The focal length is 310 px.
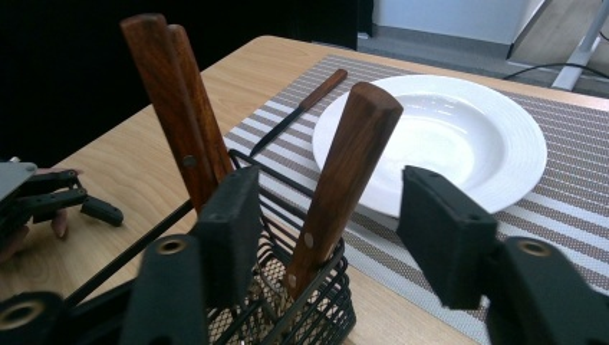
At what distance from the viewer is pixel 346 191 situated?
10.0 centimetres

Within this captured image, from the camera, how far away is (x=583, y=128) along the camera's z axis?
0.32 meters

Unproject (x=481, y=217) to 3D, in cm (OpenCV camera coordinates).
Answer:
(4.0, 1.0, 6.9)

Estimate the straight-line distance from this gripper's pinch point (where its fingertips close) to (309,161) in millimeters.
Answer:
242

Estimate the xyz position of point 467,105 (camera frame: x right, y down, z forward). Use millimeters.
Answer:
(177, -72, 336)

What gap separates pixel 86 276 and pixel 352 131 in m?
0.32

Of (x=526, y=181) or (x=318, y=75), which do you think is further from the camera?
(x=318, y=75)

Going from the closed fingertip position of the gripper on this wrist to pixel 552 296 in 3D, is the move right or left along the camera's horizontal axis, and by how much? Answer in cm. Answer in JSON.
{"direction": "right", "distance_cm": 3.3}

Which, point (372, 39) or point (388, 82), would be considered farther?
point (372, 39)

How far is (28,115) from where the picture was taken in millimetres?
988

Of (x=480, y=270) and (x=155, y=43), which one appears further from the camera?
(x=155, y=43)

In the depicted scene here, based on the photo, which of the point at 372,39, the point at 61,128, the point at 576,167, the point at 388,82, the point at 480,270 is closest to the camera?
the point at 480,270

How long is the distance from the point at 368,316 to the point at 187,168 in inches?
6.75

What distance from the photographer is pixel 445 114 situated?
348 mm

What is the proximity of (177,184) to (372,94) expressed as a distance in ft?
1.08

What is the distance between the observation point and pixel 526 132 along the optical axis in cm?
28.7

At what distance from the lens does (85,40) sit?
1.02 meters

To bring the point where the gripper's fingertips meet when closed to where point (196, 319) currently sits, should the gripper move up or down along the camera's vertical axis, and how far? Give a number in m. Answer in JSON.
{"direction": "down", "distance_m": 0.017}

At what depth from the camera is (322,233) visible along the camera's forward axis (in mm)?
114

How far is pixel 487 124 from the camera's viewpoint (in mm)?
315

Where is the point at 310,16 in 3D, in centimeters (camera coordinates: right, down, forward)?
(3.4, -75.4, 151.0)

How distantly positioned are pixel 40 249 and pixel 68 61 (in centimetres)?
94.8

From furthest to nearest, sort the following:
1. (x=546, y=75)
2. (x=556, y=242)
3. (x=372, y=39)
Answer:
(x=372, y=39)
(x=546, y=75)
(x=556, y=242)

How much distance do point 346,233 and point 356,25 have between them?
1333 mm

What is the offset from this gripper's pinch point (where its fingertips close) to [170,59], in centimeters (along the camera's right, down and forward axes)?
(-6.3, -5.2, 1.4)

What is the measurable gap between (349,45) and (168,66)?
1.48 meters

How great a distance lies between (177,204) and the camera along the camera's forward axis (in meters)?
0.35
